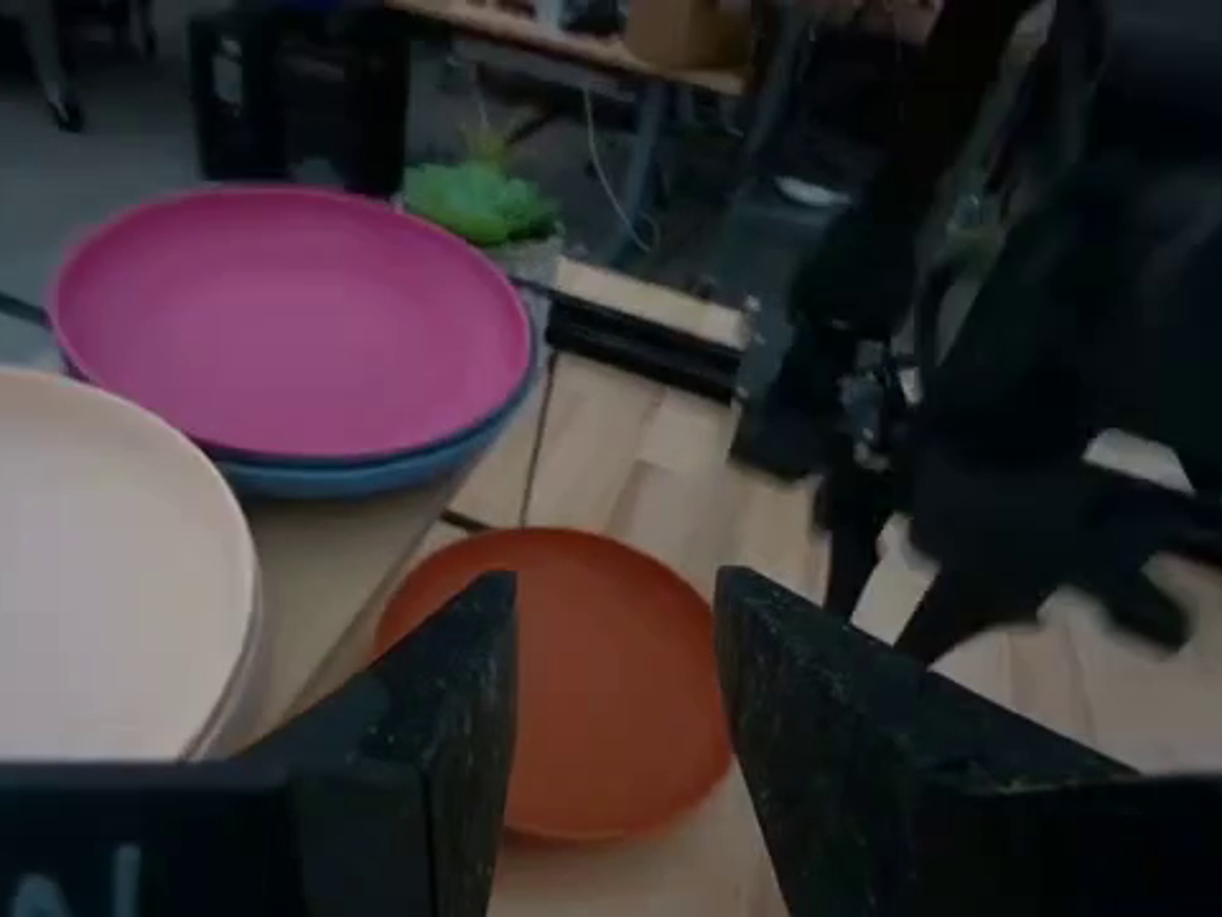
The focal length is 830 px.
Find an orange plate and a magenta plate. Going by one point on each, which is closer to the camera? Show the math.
Orange plate: pixel (625, 727), depth ≈ 43.4 cm
Magenta plate: pixel (288, 317), depth ≈ 37.3 cm
Depths: 37.3 < 43.4
Answer: magenta plate
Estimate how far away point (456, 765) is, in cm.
6.7
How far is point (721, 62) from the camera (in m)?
2.770
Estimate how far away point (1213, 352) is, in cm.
23.3
